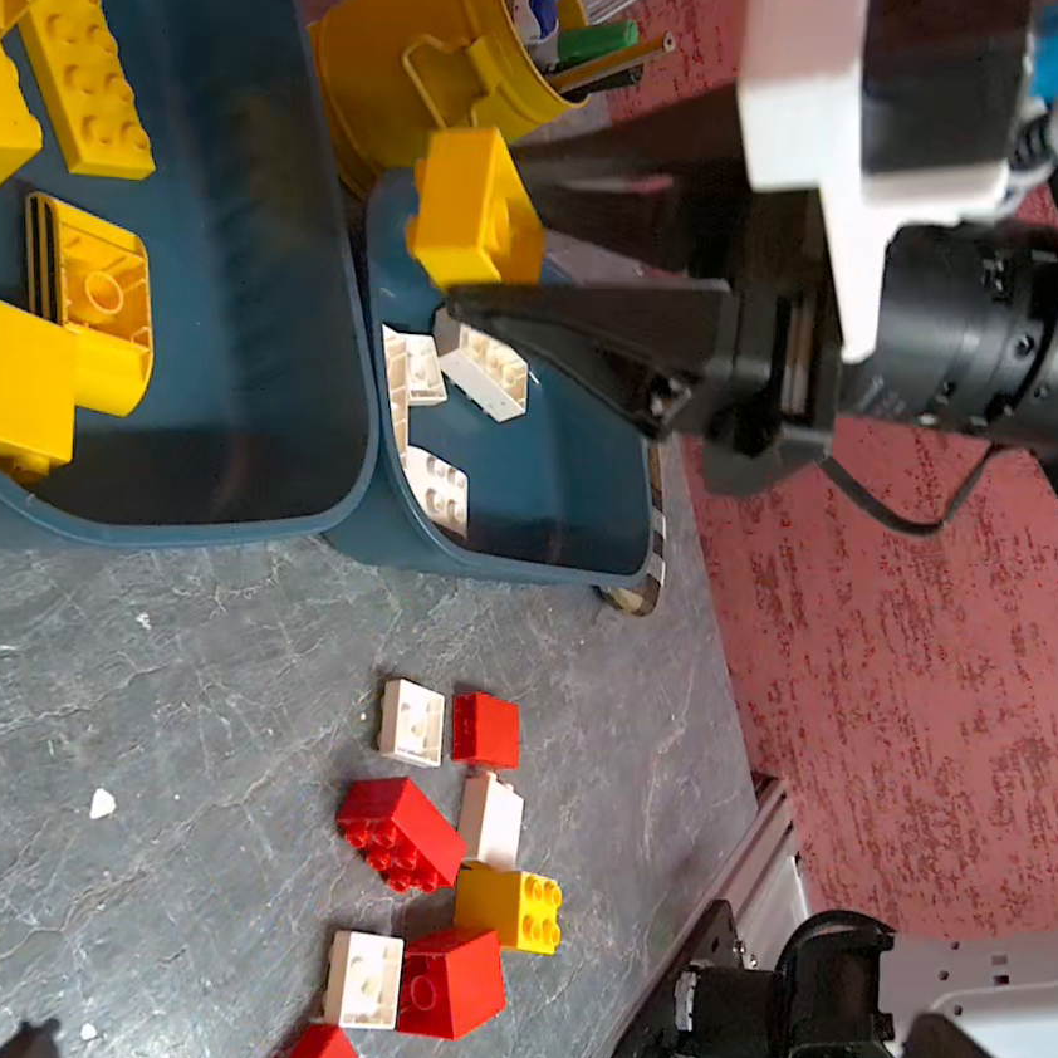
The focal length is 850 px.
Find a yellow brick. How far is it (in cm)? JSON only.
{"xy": [504, 900], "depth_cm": 39.9}
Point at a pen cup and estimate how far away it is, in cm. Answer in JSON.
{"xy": [420, 52], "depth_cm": 37.2}
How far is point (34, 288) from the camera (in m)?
0.271
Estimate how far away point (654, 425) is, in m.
0.259
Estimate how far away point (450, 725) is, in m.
0.434
